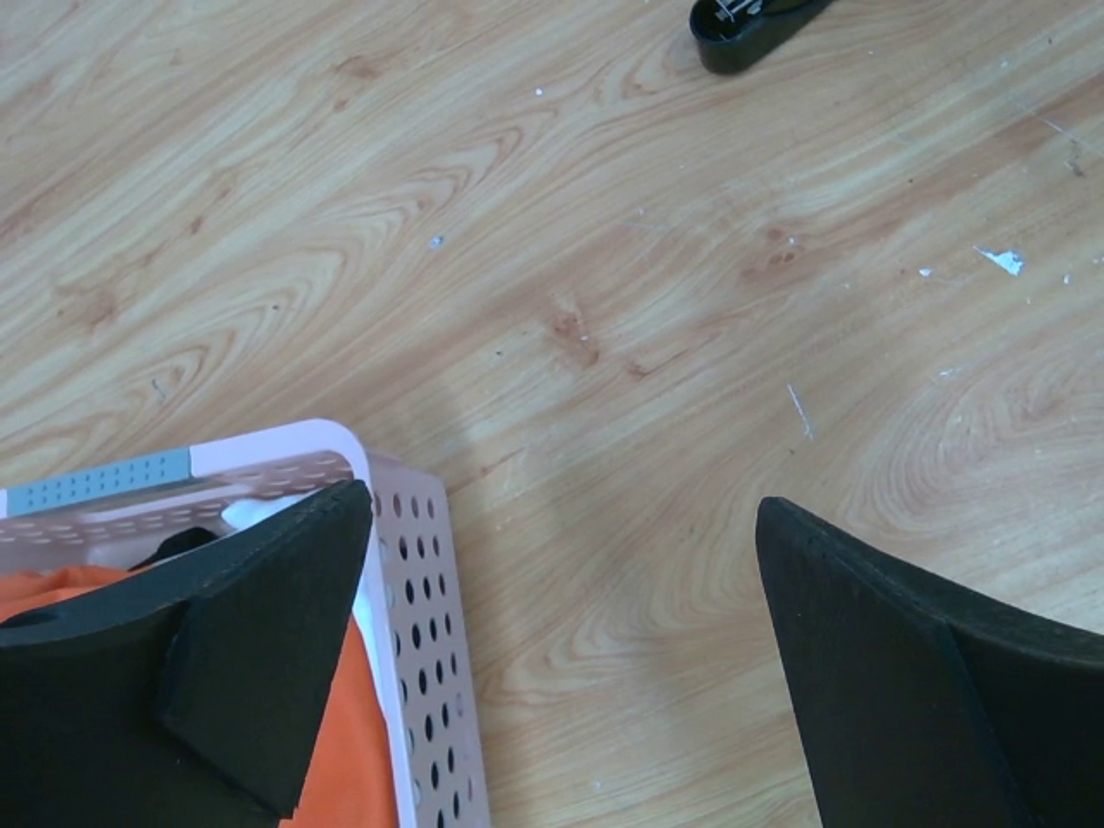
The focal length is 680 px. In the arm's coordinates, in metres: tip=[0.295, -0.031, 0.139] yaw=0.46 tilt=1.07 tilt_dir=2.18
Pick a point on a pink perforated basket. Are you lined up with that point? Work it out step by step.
Pink perforated basket: at (106, 516)
Spot straight below the gripper: (645, 523)
Error right in the picture ≈ -0.199 m
Error up in the picture ≈ -0.003 m
Picture right, in the arm's axes = (cos(yaw), sin(yaw)) = (cos(0.46), sin(0.46)) = (0.896, 0.444)
Picture up, in the arm's axes = (-sin(yaw), cos(yaw)) = (-0.444, 0.896)
Move = error right · picture right + error up · picture up = -0.199 · (0.896, 0.444) + (-0.003) · (-0.444, 0.896) = (-0.177, -0.091) m
Goal = tip + move = (0.295, -0.031) + (-0.177, -0.091) = (0.118, -0.122) m
Distance to move = √((-0.177)² + (-0.091)²) = 0.199 m
Lined up (within 0.02 m)? 0.199 ≥ 0.02, so no
